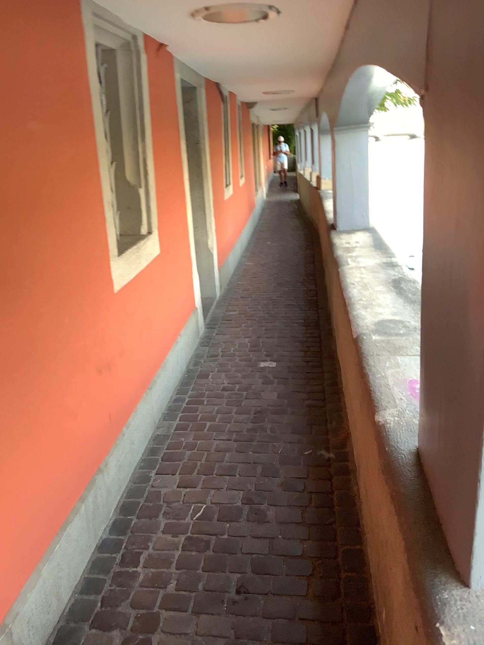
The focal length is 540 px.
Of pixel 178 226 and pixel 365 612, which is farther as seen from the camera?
pixel 178 226

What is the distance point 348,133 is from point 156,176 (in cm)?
214

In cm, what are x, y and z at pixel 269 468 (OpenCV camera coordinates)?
(12, 67, 241)

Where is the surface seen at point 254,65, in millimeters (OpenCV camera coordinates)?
(87, -1907, 4016)

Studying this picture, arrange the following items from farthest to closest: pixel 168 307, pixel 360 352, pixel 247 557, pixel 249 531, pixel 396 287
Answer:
pixel 168 307
pixel 396 287
pixel 360 352
pixel 249 531
pixel 247 557

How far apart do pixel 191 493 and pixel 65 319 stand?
0.93 metres

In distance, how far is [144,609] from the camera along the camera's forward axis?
170 cm

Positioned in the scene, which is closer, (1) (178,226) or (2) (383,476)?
(2) (383,476)

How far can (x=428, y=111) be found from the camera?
1062mm

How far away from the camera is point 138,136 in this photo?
2951mm

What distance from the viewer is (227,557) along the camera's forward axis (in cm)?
190

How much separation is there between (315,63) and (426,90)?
3.32 m

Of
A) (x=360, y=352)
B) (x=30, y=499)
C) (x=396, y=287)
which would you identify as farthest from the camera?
(x=396, y=287)

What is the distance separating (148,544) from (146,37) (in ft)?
8.23

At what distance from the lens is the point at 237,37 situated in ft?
9.86

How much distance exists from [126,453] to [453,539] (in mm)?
1643

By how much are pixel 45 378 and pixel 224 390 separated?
1.63 meters

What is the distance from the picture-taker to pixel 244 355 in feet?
12.3

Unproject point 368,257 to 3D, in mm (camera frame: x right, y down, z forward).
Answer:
(826, -420, 3551)

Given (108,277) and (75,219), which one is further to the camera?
(108,277)

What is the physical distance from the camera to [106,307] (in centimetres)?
226

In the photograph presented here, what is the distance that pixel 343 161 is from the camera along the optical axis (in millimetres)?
4652

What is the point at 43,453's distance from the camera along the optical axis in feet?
5.47
